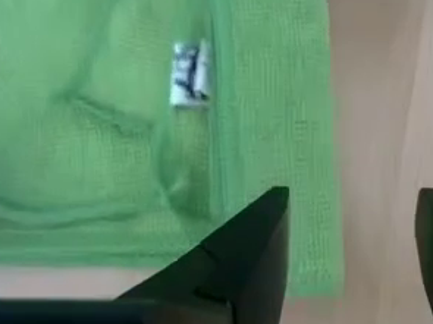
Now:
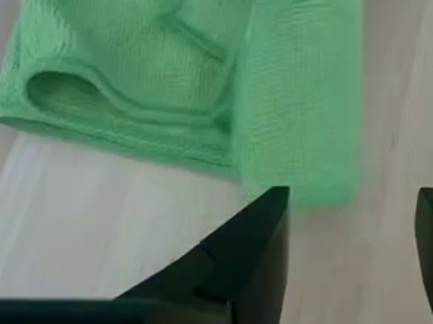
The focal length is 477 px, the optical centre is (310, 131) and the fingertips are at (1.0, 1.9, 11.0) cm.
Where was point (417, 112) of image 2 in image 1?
[422, 129]
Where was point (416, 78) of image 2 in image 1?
[419, 93]
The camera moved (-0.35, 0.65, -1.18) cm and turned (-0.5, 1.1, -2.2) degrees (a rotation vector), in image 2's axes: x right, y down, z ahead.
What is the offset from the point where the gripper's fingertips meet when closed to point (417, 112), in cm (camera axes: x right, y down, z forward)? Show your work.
In image 1: (422, 129)
Lens distortion: small
With the camera's turn undone = (422, 129) rotated by (0.5, -1.1, 2.2) degrees = (412, 129)
Parallax in y = 129 - 112 = 17 px
Pixels from centre = 129 - 131 = -2 px
Depth = (focal length * move down - pixels from centre * move ahead) / parallax = (477 * 0.65 - (-2) * (-1.18)) / 17 = (310.05 - 2.36) / 17 = 307.69 / 17 = 18.1 cm
Right of the camera = (x - centre x) * depth / focal length = (417 - 310) * 18.1 / 477 = 4.1 cm
Down from the camera = (y - centre y) * depth / focal length = (112 - 131) * 18.1 / 477 = -0.7 cm
Offset = (right, down, depth) - fingertips = (4.1, -0.7, 18.1) - (1.0, 1.9, 11.0) = (3.1, -2.6, 7.1) cm
Between the fingers? no
